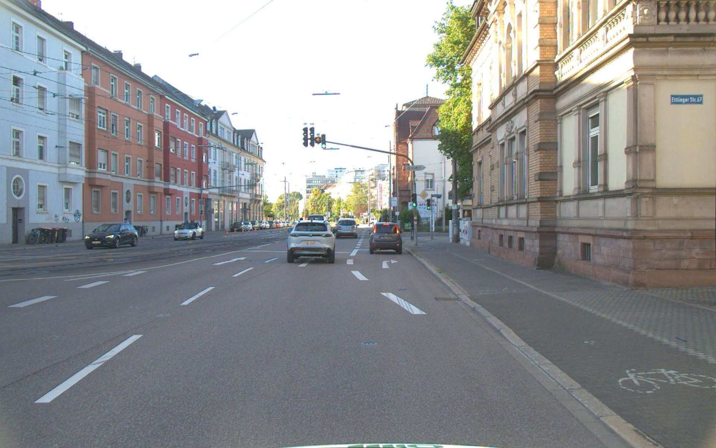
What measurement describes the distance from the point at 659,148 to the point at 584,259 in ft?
12.6

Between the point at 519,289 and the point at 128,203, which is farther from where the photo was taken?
the point at 128,203

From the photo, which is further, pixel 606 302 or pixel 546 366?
pixel 606 302

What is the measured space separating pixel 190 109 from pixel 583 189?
67.9 m

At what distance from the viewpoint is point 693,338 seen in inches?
283

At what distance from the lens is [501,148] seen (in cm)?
2403

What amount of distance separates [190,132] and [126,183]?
21.3 meters

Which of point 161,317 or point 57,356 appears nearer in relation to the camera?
point 57,356

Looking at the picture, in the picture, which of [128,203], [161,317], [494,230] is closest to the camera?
[161,317]

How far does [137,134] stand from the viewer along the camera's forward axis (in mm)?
60557

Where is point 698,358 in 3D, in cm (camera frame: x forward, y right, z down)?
(626, 348, 137)

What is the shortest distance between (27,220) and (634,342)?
4299cm

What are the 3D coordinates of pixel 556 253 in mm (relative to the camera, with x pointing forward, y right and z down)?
(17987, 5771, 945)

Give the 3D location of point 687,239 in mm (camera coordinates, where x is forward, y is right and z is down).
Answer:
(12697, 6833, 380)

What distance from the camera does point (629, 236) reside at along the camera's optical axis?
13.0 m

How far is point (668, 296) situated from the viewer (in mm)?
10915

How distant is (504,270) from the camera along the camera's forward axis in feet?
56.2

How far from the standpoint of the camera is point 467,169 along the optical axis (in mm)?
36700

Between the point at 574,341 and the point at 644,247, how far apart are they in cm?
627

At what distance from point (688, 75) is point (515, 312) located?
273 inches

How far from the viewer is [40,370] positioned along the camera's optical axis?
5.94m

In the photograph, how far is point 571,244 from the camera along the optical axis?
55.2 feet

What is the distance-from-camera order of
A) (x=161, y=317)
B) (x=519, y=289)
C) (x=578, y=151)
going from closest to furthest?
1. (x=161, y=317)
2. (x=519, y=289)
3. (x=578, y=151)
